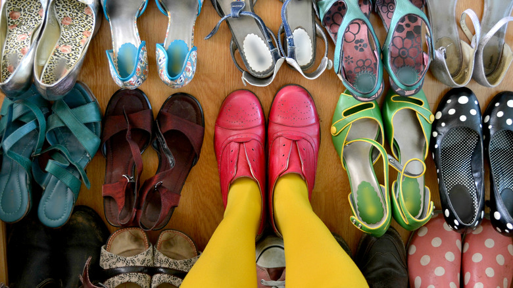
For the pair of red shoes, the width is 21 cm.
Side to side, the width of the open toe sandal near (x=68, y=154) is about 8 cm.
A grasp on the green jelly shoe near (x=361, y=161) requires a jaw opening of about 8 cm.
The span of the black polka dot flat near (x=459, y=158) from edge to edge is 8 cm.
The maximum extent of the open toe sandal near (x=68, y=154) is roughly 24 cm.
